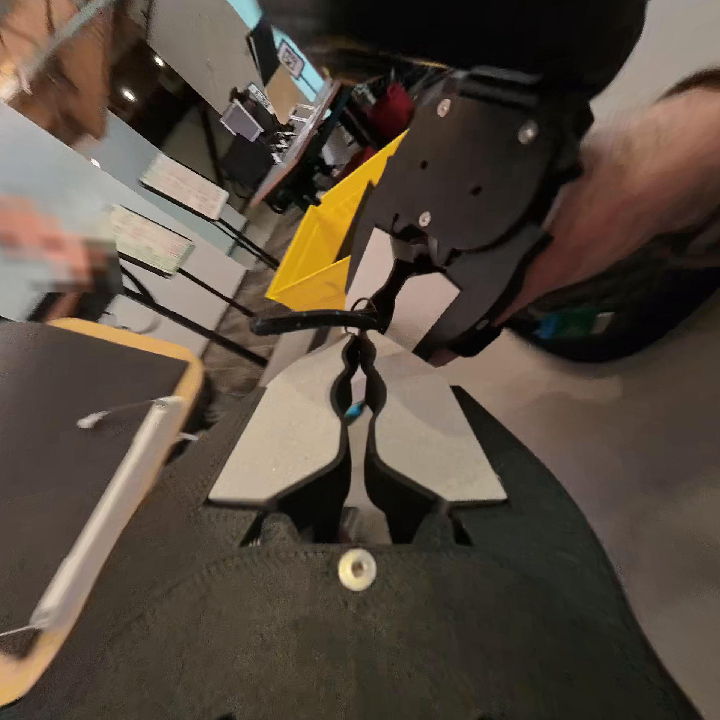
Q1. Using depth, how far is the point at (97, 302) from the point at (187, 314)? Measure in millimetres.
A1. Roughly 3142 millimetres in a straight line.

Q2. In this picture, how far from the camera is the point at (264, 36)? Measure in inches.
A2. 73.7 inches or so.

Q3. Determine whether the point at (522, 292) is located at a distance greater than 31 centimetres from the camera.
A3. No

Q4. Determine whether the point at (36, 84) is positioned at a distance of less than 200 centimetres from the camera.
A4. No

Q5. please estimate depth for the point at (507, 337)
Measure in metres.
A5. 0.277 metres from the camera.

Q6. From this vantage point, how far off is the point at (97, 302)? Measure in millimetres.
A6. That's 1309 millimetres.

